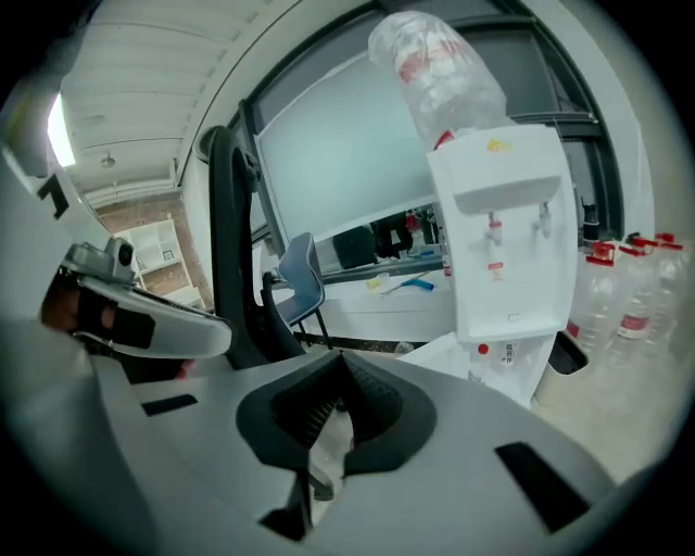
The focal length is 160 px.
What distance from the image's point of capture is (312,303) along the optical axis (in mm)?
906

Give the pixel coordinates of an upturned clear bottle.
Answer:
[434, 66]

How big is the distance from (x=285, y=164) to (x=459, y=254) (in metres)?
1.526

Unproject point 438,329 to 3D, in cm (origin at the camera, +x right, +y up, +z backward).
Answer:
(46.0, -28.6, -72.4)

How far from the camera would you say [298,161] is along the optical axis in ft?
3.870

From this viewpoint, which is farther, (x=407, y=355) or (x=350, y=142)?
(x=350, y=142)

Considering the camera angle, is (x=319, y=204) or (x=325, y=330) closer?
(x=325, y=330)

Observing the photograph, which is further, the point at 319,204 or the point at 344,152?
the point at 319,204

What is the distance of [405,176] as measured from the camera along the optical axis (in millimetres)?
894

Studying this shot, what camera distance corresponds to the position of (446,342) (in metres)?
0.378

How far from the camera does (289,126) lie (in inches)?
42.86

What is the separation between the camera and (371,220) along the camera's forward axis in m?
1.098

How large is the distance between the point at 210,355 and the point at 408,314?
82.8 cm

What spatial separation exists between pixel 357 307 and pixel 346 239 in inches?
34.96

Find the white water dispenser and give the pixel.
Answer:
(509, 240)

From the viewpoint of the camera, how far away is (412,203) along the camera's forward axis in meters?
0.939

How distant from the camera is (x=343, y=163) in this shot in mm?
1029

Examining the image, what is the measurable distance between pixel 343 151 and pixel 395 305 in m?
1.066

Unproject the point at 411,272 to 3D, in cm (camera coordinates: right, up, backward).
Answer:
(41.9, -0.1, -100.2)
